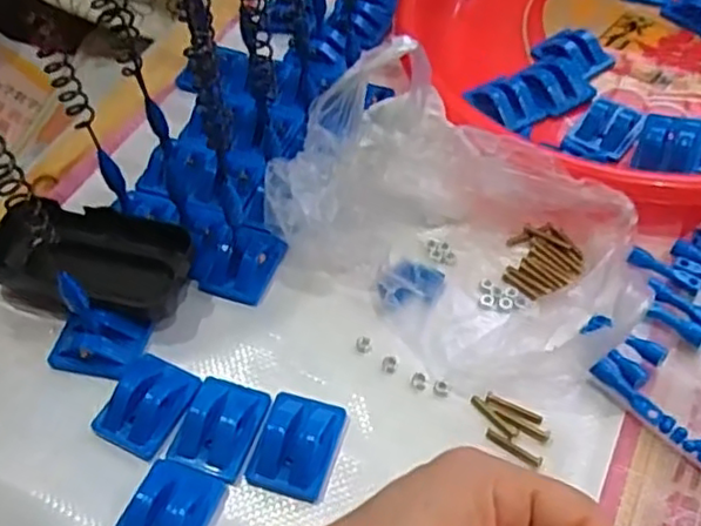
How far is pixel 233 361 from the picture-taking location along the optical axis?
361mm

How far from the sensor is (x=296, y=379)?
1.157ft

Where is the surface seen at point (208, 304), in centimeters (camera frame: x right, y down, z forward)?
(-7.4, 2.2, 38.4)

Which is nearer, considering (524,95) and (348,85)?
(348,85)

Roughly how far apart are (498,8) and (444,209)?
184 mm

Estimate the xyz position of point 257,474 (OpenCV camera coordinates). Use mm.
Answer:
(-40, 92, 320)

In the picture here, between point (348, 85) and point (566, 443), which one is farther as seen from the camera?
point (348, 85)

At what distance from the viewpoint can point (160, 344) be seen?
36.9cm

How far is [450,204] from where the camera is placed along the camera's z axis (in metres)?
0.397

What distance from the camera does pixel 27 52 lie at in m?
1.159

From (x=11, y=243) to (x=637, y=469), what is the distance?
1.075 feet

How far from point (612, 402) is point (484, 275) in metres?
0.089

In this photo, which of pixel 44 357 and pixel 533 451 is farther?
pixel 44 357

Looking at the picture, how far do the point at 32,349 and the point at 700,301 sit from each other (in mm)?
332

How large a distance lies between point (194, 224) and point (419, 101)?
0.450 feet

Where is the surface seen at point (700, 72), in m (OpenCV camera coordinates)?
(0.222, -0.121, 0.468)

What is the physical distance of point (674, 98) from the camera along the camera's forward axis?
0.457 meters

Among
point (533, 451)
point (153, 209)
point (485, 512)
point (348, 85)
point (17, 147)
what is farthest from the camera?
point (17, 147)

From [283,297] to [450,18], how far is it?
23.4cm

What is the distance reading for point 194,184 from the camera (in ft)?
1.419

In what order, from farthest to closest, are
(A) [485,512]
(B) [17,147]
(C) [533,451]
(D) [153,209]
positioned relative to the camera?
(B) [17,147] > (D) [153,209] > (C) [533,451] > (A) [485,512]

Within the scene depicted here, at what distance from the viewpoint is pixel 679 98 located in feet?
1.501

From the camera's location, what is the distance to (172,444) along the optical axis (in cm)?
33.1
